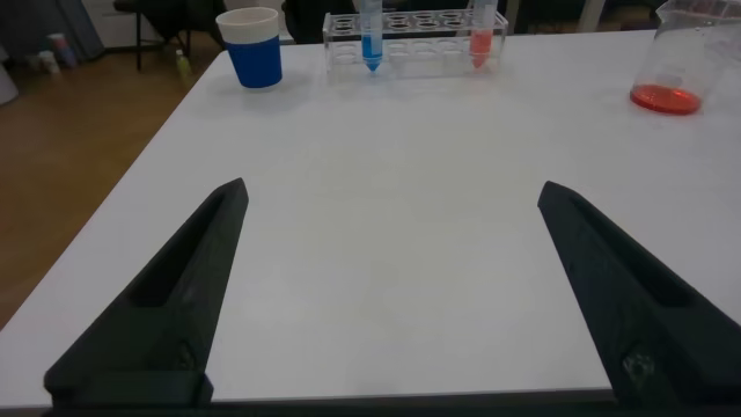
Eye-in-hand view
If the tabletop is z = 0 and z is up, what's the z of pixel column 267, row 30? Its height is 0.078 metres.
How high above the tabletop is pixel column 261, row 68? It's 0.033 metres up.
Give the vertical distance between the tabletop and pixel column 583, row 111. It's 0.000 metres up.
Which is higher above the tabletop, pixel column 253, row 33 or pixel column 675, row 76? Pixel column 253, row 33 is higher.
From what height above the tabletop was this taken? It's 0.223 metres up.
